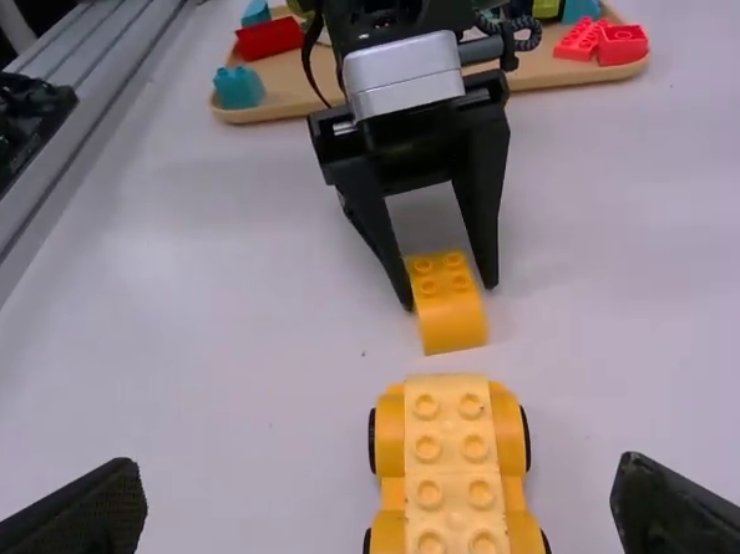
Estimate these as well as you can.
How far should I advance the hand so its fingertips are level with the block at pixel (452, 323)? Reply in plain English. The block at pixel (452, 323) is 13.8 cm ahead.
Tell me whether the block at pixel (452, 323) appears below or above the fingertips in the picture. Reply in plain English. In the picture, the block at pixel (452, 323) is above the fingertips.
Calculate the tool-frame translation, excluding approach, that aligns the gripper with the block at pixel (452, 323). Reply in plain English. It's 3.7 cm right and 3.8 cm down.
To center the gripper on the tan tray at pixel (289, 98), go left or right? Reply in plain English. From what I can see, left.
